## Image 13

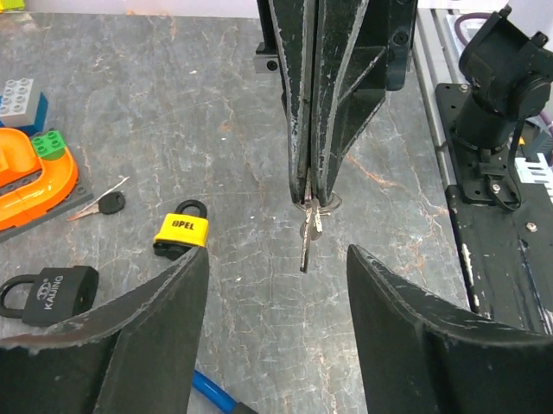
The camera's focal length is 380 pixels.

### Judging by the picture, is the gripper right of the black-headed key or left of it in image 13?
Right

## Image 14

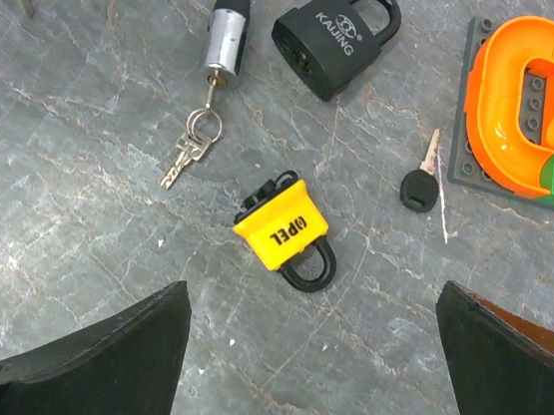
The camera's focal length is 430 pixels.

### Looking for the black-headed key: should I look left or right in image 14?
Right

